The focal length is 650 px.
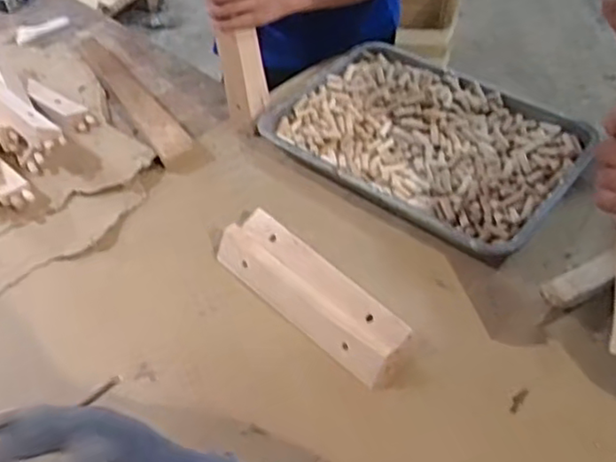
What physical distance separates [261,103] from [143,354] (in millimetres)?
407

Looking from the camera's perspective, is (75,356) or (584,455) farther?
(75,356)

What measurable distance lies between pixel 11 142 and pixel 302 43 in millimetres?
480

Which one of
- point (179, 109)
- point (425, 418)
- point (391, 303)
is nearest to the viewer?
point (425, 418)

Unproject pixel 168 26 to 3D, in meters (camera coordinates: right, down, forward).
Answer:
(-0.566, -0.830, 2.597)

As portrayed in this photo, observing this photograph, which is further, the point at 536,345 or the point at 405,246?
the point at 405,246

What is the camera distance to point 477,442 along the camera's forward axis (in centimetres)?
67.3

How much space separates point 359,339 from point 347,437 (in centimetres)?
9.8

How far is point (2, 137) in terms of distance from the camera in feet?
2.90

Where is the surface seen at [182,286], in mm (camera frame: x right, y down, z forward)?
(-149, 66, 768)

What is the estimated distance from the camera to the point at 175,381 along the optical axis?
70.3 centimetres

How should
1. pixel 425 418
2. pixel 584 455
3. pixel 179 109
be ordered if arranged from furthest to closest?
1. pixel 179 109
2. pixel 425 418
3. pixel 584 455

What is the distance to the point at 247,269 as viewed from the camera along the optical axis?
77.1 cm

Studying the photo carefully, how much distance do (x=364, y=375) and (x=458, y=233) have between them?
0.671ft

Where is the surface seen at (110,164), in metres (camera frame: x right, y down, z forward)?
(-0.274, -0.092, 0.892)

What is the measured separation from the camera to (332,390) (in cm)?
70.1

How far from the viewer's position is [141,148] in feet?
2.96

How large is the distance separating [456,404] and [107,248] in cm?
44.5

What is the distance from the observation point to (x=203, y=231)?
2.693 feet

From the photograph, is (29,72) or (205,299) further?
(29,72)

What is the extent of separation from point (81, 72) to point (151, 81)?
0.12 meters

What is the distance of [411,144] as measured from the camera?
2.926ft

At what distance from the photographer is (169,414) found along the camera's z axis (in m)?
0.68
